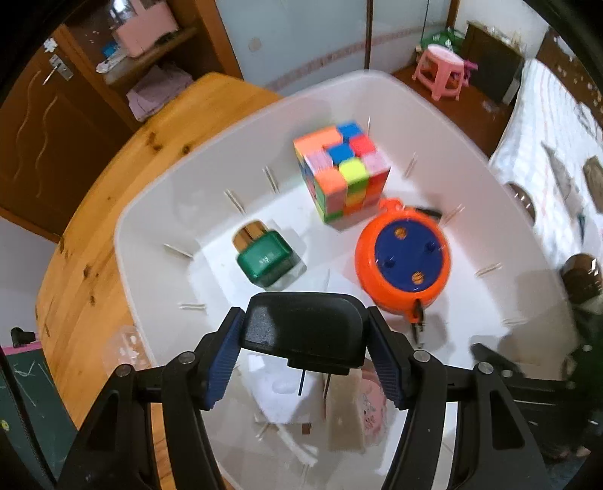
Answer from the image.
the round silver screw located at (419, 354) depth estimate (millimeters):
71
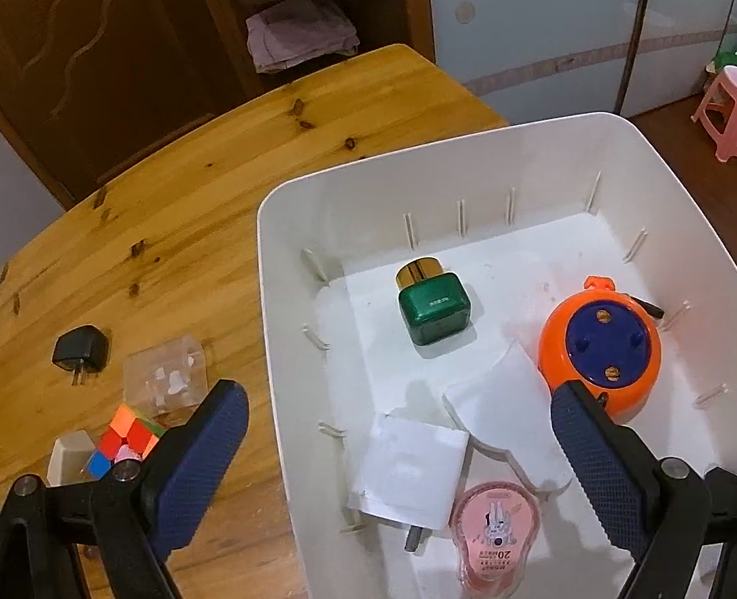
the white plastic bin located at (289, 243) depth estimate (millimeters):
253
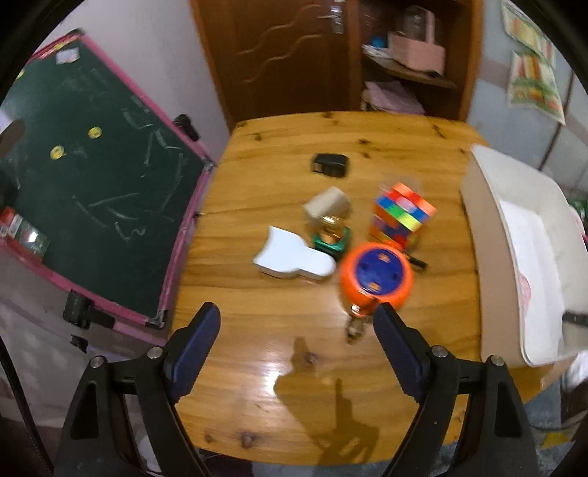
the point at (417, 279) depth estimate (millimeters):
243
